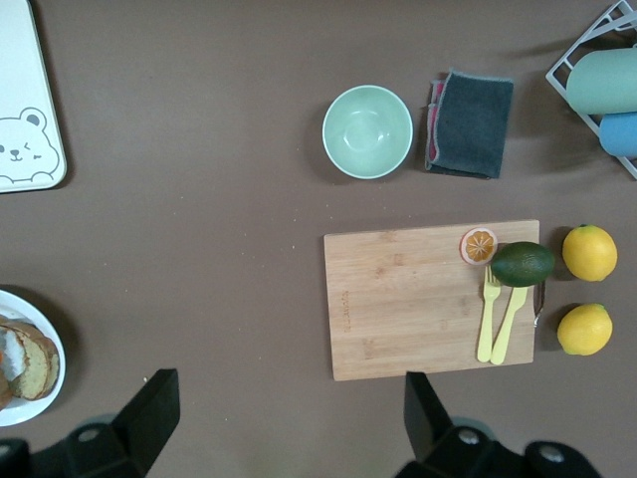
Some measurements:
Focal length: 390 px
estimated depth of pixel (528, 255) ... 53.1 centimeters
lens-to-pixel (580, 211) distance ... 59.3 centimeters
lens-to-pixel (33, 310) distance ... 55.7 centimeters
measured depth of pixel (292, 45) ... 53.2 centimeters
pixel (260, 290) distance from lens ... 59.7 centimeters
